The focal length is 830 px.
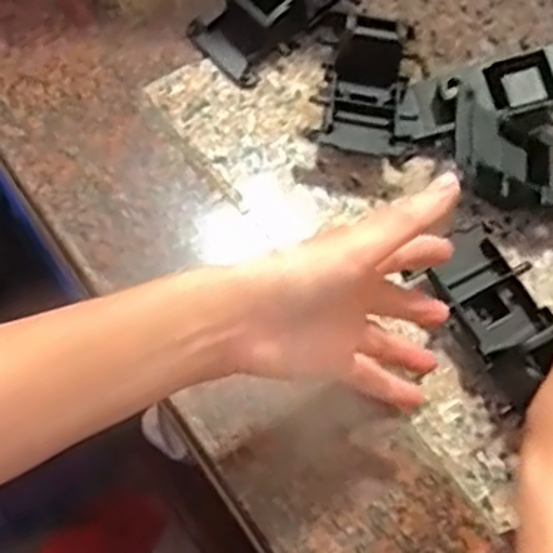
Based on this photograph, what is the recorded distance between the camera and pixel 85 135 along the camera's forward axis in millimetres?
573

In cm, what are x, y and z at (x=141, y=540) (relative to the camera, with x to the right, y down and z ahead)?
(-17.2, 33.7, 103.6)

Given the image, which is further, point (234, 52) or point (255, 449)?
point (234, 52)

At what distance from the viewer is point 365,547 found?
0.470 metres

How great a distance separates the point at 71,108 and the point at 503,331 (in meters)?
0.327

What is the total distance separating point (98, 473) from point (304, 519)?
610 mm

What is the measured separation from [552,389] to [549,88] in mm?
288

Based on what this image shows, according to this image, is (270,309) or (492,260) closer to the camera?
(270,309)

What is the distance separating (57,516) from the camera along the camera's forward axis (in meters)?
1.013

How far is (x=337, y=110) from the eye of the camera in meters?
0.584

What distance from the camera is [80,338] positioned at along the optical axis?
0.357 metres

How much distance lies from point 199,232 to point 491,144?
0.658 ft

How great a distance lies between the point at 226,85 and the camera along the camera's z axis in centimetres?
61.2

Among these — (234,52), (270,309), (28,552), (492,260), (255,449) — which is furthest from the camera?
(28,552)

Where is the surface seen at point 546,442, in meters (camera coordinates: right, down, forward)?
(0.117, 0.074, 0.384)

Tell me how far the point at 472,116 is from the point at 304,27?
151 mm

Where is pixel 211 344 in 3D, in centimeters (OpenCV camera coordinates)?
(-3.1, 3.2, 38.4)

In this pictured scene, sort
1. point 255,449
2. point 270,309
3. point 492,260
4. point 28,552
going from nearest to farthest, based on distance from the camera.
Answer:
point 270,309, point 255,449, point 492,260, point 28,552

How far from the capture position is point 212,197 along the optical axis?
0.564 meters

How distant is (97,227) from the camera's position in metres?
0.533

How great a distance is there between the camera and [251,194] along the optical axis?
57.3cm

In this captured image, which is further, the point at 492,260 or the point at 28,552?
the point at 28,552

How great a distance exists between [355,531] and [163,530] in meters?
0.626
